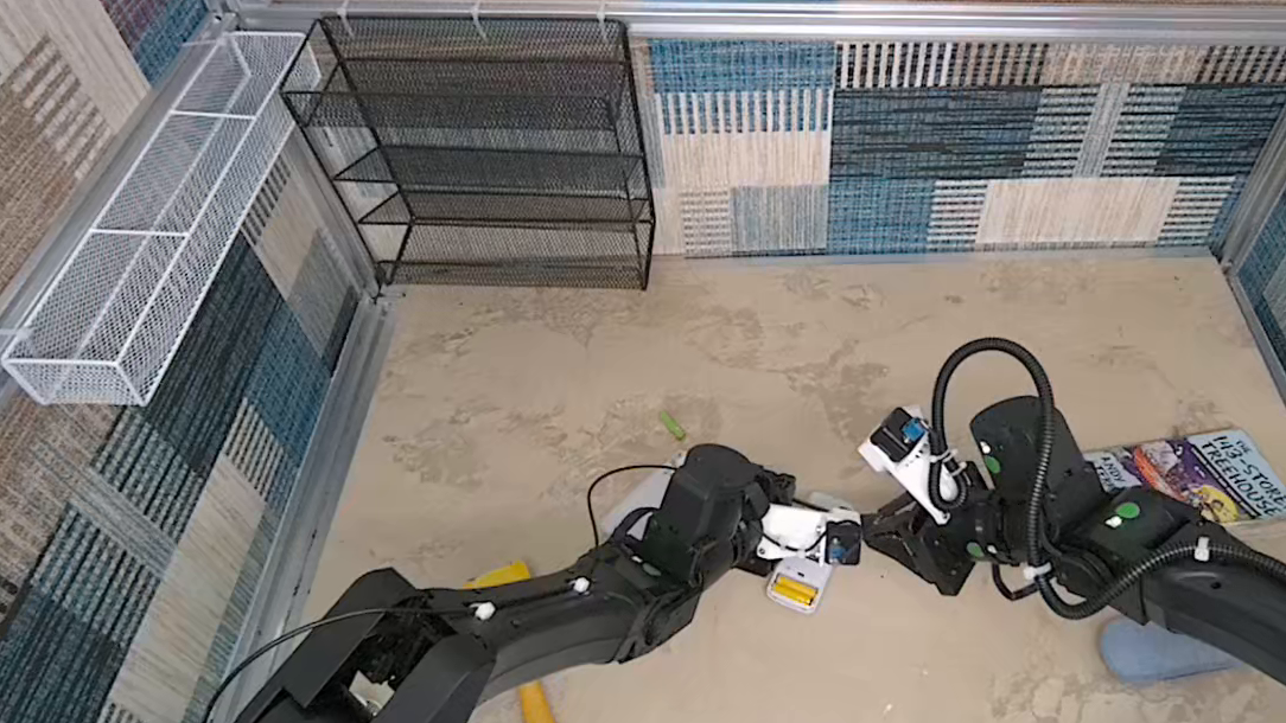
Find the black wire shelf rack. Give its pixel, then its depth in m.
(462, 152), 1.130 m
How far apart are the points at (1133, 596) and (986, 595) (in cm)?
35.5
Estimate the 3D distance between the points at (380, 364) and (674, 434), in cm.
40.4
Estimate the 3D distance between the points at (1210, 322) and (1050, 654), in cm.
52.6
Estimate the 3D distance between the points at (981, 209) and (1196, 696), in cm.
64.8
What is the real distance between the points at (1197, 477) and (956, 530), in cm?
41.8
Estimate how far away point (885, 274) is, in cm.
123.9
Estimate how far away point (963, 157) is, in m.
1.159
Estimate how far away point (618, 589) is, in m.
0.628
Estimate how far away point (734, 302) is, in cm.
120.4
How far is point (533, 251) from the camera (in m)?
1.243
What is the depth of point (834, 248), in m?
1.265
